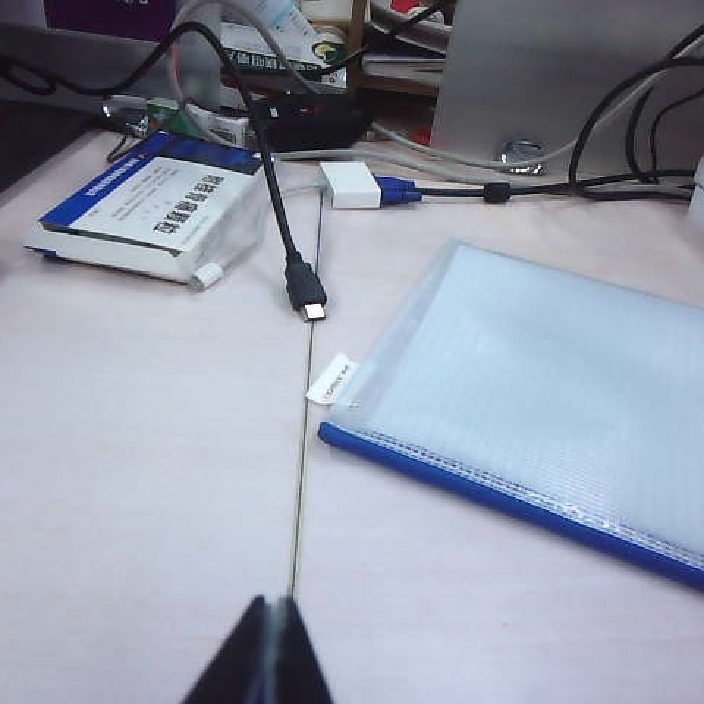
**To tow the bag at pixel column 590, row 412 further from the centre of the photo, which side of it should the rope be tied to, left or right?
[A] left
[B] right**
B

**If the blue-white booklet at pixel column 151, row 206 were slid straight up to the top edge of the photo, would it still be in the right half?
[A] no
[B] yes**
A

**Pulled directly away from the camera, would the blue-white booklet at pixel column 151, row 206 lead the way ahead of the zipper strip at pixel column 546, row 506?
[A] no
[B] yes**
B

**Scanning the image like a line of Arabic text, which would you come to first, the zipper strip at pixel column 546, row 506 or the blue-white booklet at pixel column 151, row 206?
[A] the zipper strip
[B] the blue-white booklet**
A

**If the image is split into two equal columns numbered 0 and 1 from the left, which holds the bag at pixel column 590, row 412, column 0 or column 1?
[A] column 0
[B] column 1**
B

